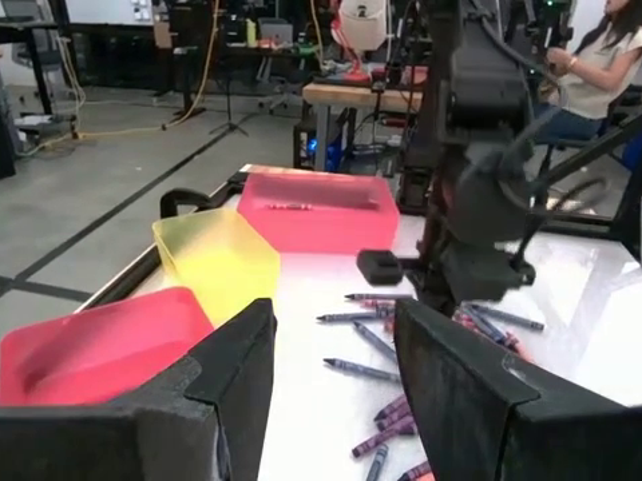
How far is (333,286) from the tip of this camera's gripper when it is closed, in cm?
52.1

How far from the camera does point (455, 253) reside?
0.426m

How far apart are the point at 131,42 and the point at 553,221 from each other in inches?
191.70

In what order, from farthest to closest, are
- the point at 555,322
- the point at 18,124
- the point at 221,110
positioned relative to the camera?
the point at 221,110, the point at 18,124, the point at 555,322

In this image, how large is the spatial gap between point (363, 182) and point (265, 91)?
3.845 metres

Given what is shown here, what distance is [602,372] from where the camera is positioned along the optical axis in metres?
0.506

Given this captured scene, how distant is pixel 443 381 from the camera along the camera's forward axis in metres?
0.078

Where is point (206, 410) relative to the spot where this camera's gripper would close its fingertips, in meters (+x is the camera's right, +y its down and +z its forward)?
(-0.018, 0.002, -0.054)

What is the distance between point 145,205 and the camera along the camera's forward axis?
2603 mm

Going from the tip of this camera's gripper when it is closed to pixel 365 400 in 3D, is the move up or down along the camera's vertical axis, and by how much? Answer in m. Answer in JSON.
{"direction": "down", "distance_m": 0.144}

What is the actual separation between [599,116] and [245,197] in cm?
209.6

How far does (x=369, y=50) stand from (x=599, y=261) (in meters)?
1.809

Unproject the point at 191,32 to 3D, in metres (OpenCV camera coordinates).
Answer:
(-1.060, -1.703, 3.486)

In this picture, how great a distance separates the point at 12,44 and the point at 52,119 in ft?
1.981

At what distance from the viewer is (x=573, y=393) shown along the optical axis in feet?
0.205

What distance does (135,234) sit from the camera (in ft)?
7.486

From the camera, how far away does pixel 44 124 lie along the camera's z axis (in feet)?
11.024

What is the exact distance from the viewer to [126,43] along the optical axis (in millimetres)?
4499

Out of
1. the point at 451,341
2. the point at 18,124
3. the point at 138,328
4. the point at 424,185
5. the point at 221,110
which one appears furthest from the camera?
the point at 221,110

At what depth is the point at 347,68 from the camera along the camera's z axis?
2.285 metres

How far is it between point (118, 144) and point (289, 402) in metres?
3.710

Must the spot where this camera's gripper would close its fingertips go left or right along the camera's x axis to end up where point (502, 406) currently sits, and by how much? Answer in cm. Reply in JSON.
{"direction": "right", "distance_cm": 2.1}

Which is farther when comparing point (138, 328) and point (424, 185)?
point (424, 185)

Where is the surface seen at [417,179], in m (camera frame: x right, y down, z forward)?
(0.176, -0.111, 0.807)

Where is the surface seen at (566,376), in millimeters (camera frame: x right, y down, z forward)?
(274, 152, 498)

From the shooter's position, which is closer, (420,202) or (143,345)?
(143,345)
